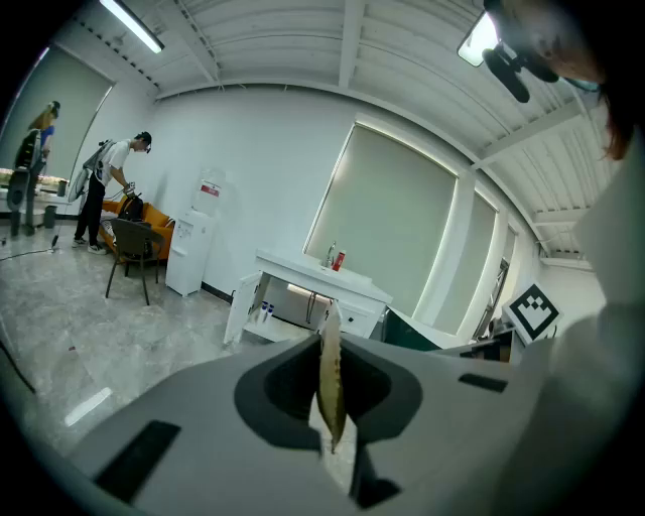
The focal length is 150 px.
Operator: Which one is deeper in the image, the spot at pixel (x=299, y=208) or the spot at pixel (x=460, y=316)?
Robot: spot at pixel (x=460, y=316)
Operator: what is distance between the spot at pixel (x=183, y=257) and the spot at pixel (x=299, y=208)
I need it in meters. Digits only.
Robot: 1.27
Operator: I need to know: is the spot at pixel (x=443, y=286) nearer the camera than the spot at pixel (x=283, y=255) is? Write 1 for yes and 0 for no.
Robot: 0
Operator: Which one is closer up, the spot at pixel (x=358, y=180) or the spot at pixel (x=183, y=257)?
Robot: spot at pixel (x=183, y=257)
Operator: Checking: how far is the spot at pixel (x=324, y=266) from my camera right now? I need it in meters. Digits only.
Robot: 1.47
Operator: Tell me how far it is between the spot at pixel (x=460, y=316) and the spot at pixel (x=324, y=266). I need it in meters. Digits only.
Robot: 2.28
